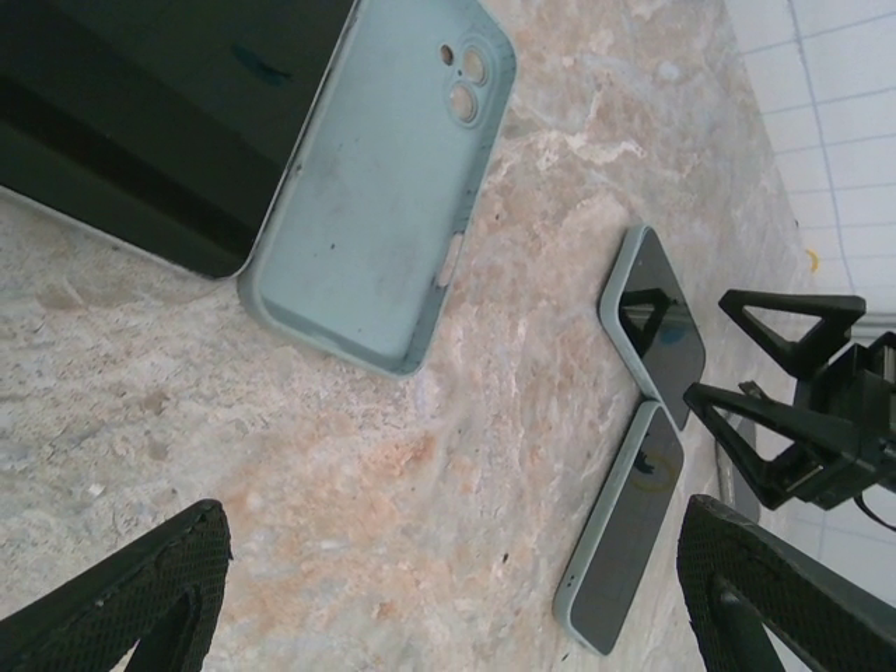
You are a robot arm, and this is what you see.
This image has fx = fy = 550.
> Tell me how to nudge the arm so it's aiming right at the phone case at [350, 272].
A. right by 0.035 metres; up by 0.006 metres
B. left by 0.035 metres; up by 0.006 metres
B
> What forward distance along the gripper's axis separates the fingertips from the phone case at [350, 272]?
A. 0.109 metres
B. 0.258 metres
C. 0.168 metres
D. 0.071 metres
A
